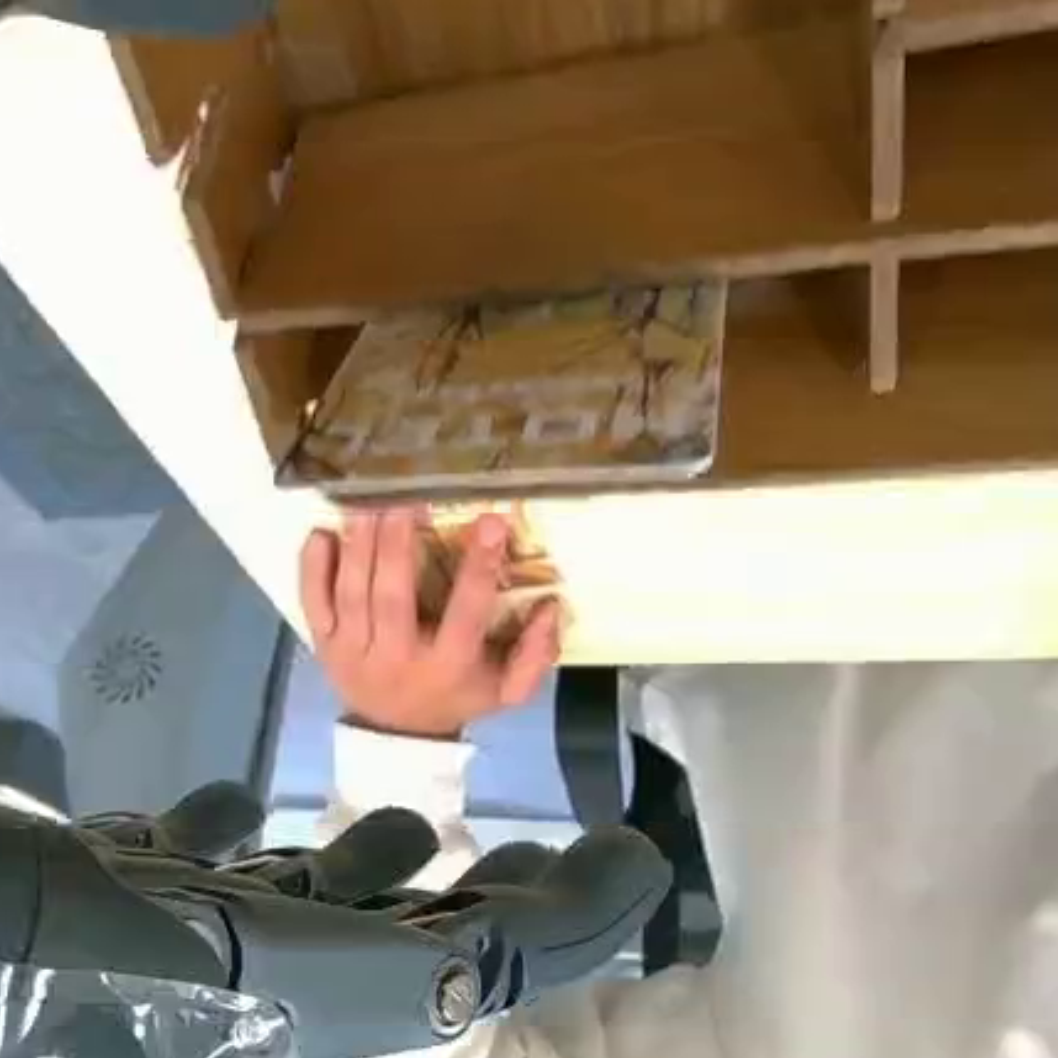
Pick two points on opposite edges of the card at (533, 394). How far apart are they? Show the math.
True size ≈ 5.6 cm
Edges: (304, 416), (719, 378)
Apparent size = √((719 − 304)² + (416 − 378)²) = 417 px
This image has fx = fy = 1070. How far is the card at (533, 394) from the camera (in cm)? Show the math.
Distance from the camera = focal length × true size / apparent size = 1070 × 5.6 / 417 = 14.4 cm
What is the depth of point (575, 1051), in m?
0.620
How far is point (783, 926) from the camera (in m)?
0.647
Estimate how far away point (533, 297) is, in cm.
16.5
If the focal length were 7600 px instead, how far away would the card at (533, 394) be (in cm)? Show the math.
Distance from the camera = focal length × true size / apparent size = 7600 × 5.6 / 417 = 102.1 cm
